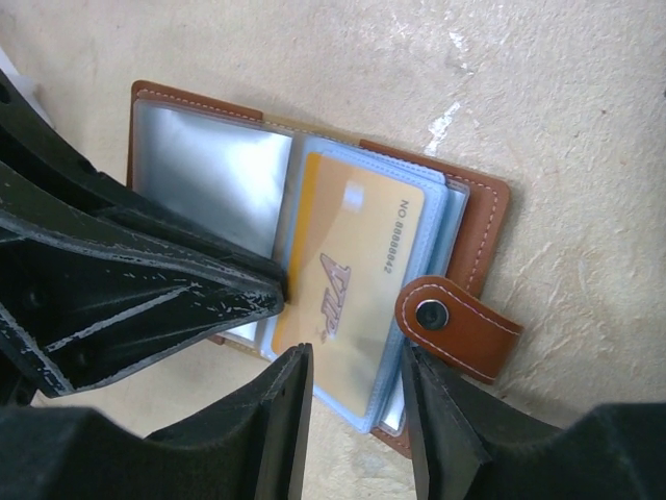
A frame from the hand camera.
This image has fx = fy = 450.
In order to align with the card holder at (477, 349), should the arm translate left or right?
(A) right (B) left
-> A
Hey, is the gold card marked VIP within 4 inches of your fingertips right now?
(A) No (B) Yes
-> B
